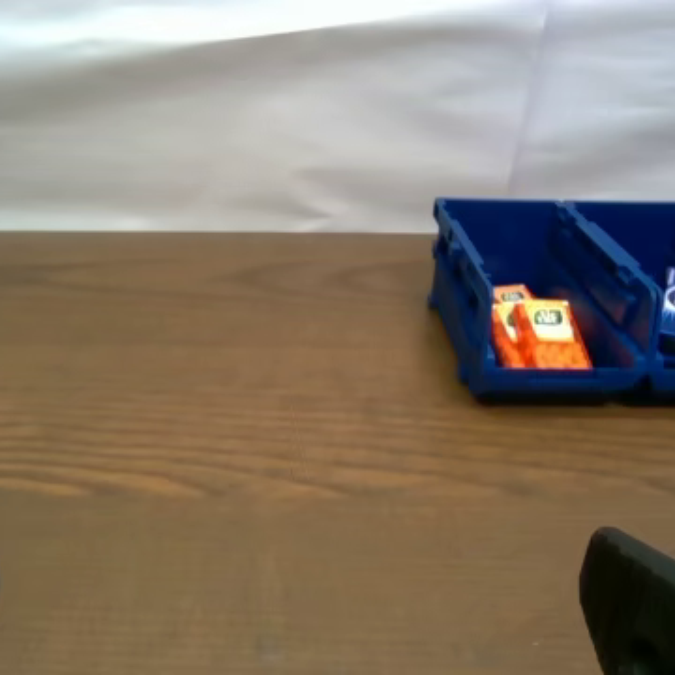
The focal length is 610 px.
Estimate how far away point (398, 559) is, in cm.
28.7
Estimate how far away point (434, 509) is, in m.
0.312
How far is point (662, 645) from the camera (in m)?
0.070
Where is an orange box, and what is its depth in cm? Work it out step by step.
Position in the image: (548, 334)
Endpoints: (518, 334), (580, 334)
Size in the image = 580 - 518 = 62 px
Actual size ≈ 3.7 cm
Depth = focal length · actual size / size in the image = 610 · 3.7 / 62 = 36.4 cm
